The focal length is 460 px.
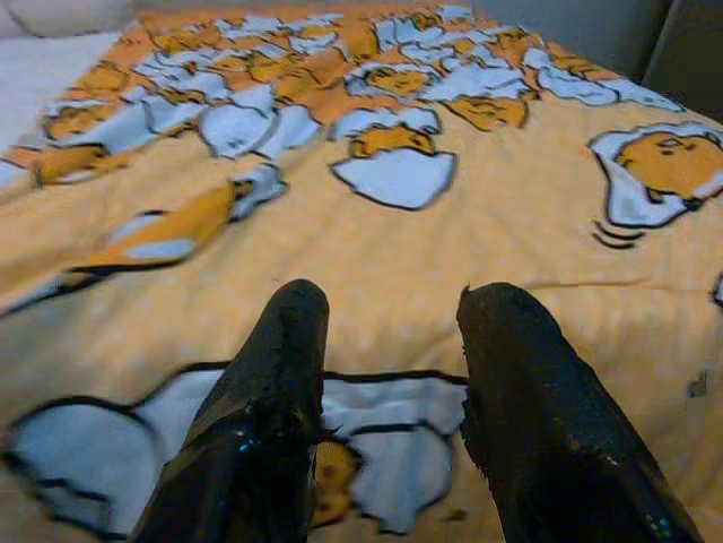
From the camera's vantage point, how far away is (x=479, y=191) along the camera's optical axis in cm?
44.3

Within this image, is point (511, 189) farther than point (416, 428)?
Yes

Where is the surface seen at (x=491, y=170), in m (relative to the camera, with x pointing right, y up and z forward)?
(0.136, 0.103, 0.473)

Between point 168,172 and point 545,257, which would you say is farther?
point 168,172

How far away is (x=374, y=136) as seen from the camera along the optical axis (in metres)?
0.54

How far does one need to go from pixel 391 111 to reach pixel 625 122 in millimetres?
287

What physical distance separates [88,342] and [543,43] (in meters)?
0.91

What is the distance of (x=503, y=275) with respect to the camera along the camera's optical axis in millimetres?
352

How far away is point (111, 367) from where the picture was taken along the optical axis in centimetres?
29.7

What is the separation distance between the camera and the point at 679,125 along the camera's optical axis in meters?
0.55

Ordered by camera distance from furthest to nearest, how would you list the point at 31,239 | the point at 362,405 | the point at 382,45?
1. the point at 382,45
2. the point at 31,239
3. the point at 362,405

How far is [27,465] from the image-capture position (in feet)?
0.96

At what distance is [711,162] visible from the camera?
1.549 feet

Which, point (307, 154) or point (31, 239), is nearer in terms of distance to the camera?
point (31, 239)

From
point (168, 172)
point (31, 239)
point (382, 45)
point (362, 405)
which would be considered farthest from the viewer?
point (382, 45)

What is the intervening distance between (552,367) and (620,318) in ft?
1.02

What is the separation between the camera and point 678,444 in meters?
0.36

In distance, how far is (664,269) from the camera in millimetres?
362

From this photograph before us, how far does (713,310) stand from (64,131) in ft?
2.32

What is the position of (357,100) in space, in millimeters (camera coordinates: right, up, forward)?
(-4, 237, 641)

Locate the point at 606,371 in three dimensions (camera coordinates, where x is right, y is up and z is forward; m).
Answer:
(0.179, -0.074, 0.332)

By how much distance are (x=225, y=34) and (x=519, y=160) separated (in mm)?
818

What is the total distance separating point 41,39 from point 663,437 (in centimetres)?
137.4
